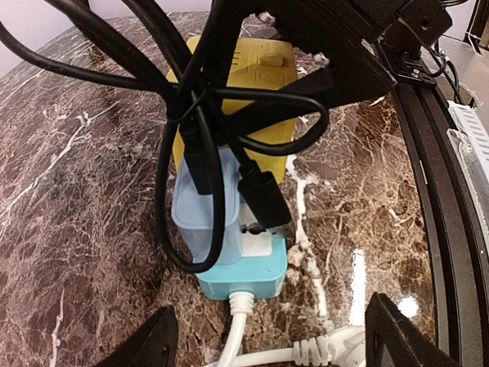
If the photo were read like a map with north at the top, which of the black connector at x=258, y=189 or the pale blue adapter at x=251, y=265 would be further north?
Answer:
the black connector
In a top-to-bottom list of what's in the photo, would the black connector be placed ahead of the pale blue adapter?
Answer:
yes
